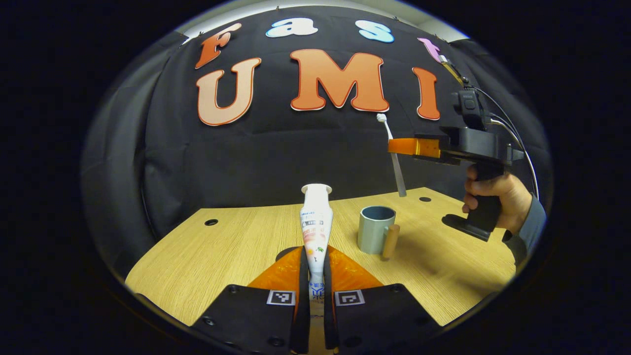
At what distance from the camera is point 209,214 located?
557mm

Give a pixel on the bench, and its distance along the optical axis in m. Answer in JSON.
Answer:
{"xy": [207, 256], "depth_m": 0.290}

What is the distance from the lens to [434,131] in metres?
0.598

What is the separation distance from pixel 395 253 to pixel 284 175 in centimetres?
50.3

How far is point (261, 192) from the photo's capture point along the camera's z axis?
63.7cm

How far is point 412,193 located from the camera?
701 mm

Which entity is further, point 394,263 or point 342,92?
point 342,92

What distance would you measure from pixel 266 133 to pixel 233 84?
0.304 m

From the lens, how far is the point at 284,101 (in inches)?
20.29

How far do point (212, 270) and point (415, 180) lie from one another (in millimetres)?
931

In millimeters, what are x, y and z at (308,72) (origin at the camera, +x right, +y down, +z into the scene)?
(-28, -472, 467)

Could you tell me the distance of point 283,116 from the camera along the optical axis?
0.538m

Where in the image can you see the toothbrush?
(398, 172)

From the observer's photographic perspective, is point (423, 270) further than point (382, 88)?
No

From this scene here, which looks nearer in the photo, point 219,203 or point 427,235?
point 427,235

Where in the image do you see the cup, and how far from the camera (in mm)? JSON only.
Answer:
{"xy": [375, 235], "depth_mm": 297}

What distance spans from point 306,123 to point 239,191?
1.400 feet

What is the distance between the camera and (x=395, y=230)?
254mm

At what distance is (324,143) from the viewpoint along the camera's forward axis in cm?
59.3

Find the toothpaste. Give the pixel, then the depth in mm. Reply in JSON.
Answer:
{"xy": [315, 222], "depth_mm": 131}

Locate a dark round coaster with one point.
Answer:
[282, 253]

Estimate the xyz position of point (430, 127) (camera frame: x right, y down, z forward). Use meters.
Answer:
(0.580, -0.297, 0.589)
